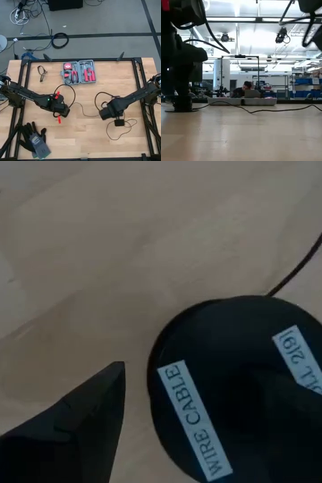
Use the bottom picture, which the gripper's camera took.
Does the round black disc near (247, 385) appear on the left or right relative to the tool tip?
right
